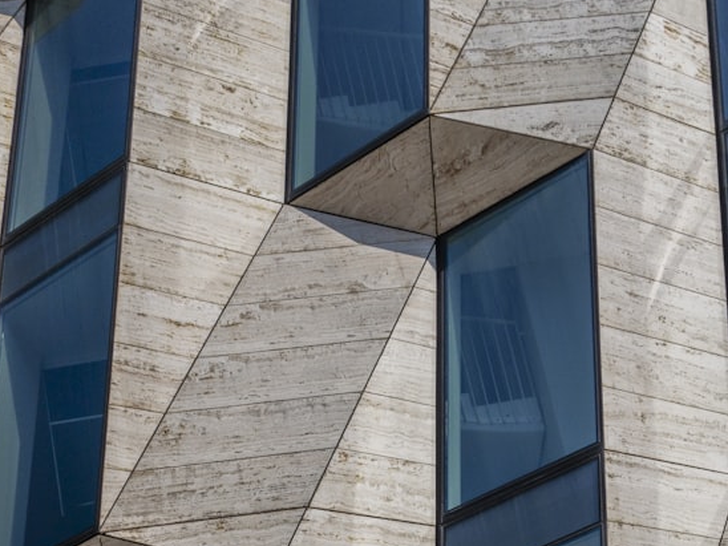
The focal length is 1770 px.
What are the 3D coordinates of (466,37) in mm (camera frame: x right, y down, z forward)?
(996, -2273, 17189)

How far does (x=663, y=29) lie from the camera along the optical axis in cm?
1705

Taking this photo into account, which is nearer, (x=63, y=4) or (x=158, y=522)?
(x=158, y=522)

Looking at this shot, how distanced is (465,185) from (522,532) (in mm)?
3604

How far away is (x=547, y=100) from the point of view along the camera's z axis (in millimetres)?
16690

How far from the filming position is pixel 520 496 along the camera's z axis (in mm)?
15454

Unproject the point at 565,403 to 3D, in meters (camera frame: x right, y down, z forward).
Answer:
(1.76, 1.14, 15.42)

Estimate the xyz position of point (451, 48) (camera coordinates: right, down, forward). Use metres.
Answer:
(0.84, -2.16, 17.10)

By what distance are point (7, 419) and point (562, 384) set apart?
5.32 meters

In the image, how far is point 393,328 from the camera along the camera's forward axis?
54.8ft

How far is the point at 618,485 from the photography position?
14607 mm

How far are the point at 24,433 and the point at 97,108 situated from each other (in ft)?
11.0

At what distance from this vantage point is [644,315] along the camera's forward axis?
1546cm

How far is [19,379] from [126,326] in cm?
159

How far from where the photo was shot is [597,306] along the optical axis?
1548cm

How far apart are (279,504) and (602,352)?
3.16m

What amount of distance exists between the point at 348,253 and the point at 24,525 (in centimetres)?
395

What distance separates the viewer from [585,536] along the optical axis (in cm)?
1468

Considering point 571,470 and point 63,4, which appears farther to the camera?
point 63,4

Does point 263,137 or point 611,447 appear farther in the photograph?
point 263,137

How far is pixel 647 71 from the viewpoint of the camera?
16768 millimetres
